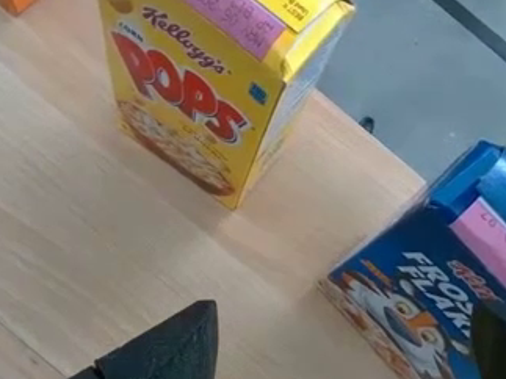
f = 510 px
Operator: Before grasping the box at (224,19), what lateral and vertical alignment move is needed? Round it. Reply in plain English.
Robot: Before approaching the box at (224,19), the arm must first move 3 centimetres left and 6 centimetres up.
Operator: Quick one: depth of the box at (224,19)? Round it. Reply in plain English.
Robot: From the viewpoint of this photo, the box at (224,19) is 15 centimetres away.
